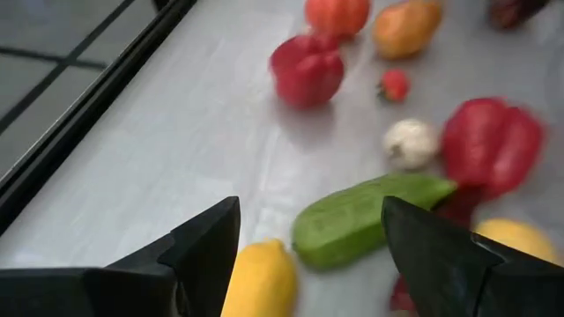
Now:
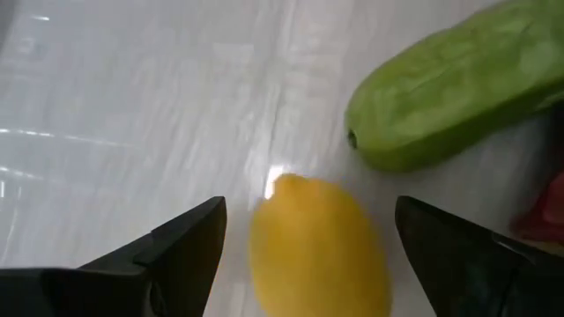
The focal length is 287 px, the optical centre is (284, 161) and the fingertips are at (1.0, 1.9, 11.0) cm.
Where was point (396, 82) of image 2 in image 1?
[314, 214]
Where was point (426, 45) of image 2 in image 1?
[331, 197]
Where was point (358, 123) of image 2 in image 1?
[298, 235]
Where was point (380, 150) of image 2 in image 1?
[309, 250]
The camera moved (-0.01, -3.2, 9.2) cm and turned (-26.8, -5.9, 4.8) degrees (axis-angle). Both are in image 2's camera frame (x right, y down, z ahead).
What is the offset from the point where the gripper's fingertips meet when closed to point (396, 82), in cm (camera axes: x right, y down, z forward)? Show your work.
Same point in image 1: (314, 214)
Lens distortion: small
Corrected for the turn = (314, 214) rotated by (26.8, 5.9, -4.8) degrees = (345, 72)
Shift in x = 345 − 396 = -51 px
Pixels from centre = 345 − 284 = 61 px
Depth = (focal length × move right − pixels from centre × move ahead) ÷ shift = (287 × (-0.01) − 61 × 9.2) ÷ (-51) = (-2.87 − 561.2) ÷ (-51) = -564.07 ÷ (-51) = 11.1 cm
Right of the camera = (x − centre x) × depth ÷ focal length = (396 − 284) × 11.1 ÷ 287 = 4.3 cm
Down from the camera = (y − centre y) × depth ÷ focal length = (82 − 161) × 11.1 ÷ 287 = -3.1 cm
Offset = (right, down, depth) − fingertips = (4.3, -3.1, 11.1) − (1.0, 1.9, 11.0) = (3.3, -5.0, 0.1) cm
If I closed now, would that point be between the fingertips? no
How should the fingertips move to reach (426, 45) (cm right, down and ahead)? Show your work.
Same point in image 1: (331, 197)
Lens distortion: small
Corrected for the turn = (331, 197) rotated by (26.8, 5.9, -4.8) degrees = (363, 52)
Shift in x = 363 − 426 = -63 px
Pixels from centre = 363 − 284 = 79 px
Depth = (focal length × move right − pixels from centre × move ahead) ÷ shift = (287 × (-0.01) − 79 × 9.2) ÷ (-63) = (-2.87 − 726.8) ÷ (-63) = -729.67 ÷ (-63) = 11.6 cm
Right of the camera = (x − centre x) × depth ÷ focal length = (426 − 284) × 11.6 ÷ 287 = 5.7 cm
Down from the camera = (y − centre y) × depth ÷ focal length = (45 − 161) × 11.6 ÷ 287 = -4.7 cm
Offset = (right, down, depth) − fingertips = (5.7, -4.7, 11.6) − (1.0, 1.9, 11.0) = (4.7, -6.6, 0.6) cm
If I closed now, would that point be between the fingertips? no
